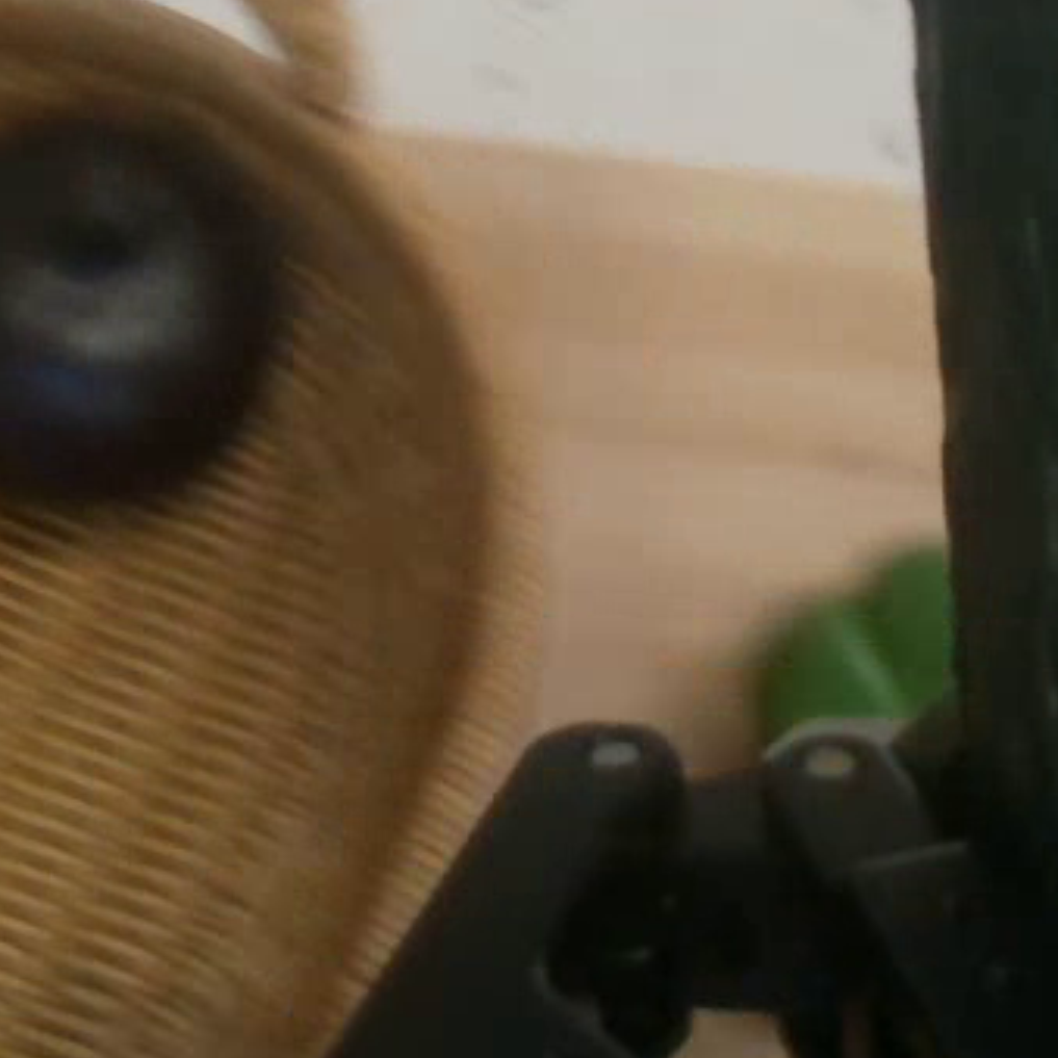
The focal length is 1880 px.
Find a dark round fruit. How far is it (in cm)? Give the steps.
Pixel: (73, 291)
Edges: (74, 120), (74, 497)
Size in the image = 497 - 120 = 377 px
Real size ~ 7.6 cm
Depth = focal length * real size / size in the image = 1880 * 7.6 / 377 = 37.9 cm
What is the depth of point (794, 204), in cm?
41.0
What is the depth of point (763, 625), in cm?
37.5
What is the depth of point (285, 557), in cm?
39.0
